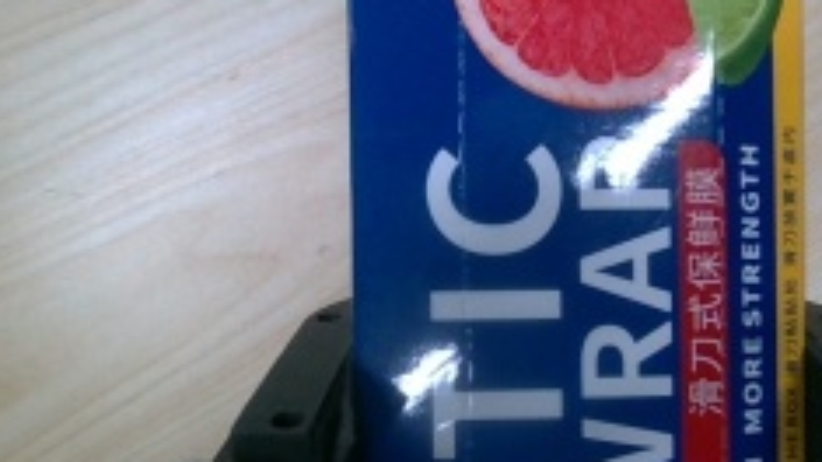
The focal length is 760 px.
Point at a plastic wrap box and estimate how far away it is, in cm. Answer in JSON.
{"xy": [568, 341], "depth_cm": 8.2}
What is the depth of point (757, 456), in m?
0.084
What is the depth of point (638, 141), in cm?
8.3
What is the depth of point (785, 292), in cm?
8.4
